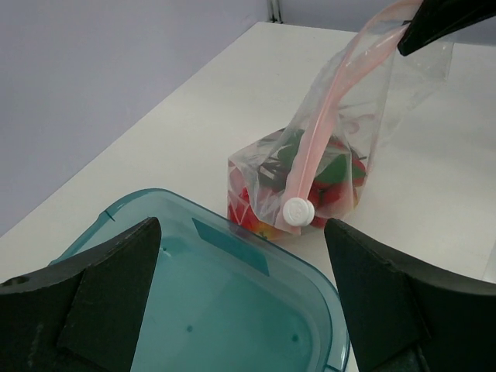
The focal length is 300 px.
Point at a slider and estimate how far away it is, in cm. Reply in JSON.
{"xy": [297, 211], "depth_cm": 18.4}
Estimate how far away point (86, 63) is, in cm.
58.0
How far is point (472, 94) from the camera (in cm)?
53.3
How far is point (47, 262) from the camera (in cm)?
51.2
